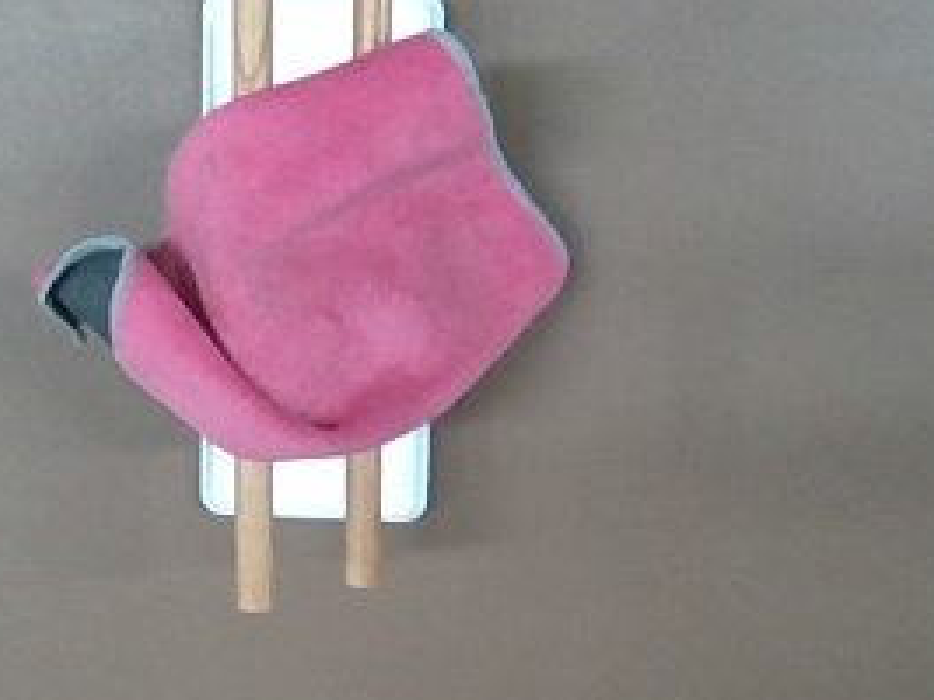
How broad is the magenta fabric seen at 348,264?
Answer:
16.3 centimetres
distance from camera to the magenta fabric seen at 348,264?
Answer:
51.1 centimetres
